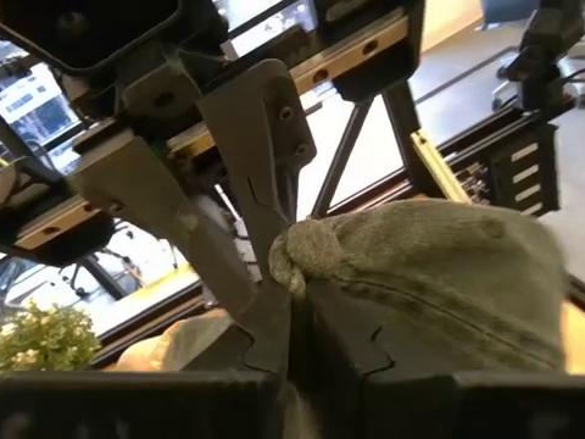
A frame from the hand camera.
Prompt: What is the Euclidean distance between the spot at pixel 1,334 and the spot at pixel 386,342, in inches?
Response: 23.9

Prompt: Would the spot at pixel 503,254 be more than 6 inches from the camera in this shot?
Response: No.

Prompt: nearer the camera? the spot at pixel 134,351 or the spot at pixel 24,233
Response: spot at pixel 24,233

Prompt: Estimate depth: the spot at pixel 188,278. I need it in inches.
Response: 31.1

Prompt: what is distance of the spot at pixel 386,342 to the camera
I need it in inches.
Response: 2.7

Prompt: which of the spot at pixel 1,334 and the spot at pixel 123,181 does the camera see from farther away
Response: spot at pixel 1,334

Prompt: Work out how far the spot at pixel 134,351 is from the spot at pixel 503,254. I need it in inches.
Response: 24.4

